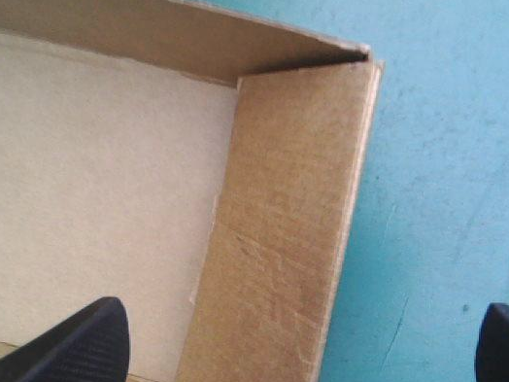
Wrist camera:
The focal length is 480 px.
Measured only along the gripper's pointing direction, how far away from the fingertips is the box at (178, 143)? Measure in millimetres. 173 millimetres
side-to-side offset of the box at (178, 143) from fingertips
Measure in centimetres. left 7.2 centimetres
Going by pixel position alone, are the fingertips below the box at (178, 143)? yes
